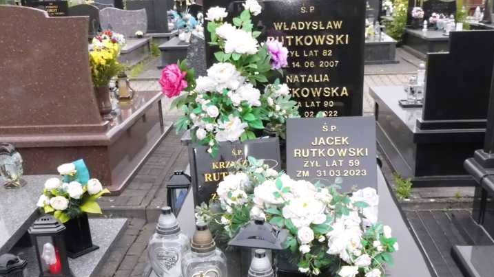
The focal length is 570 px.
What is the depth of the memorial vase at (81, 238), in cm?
364.3
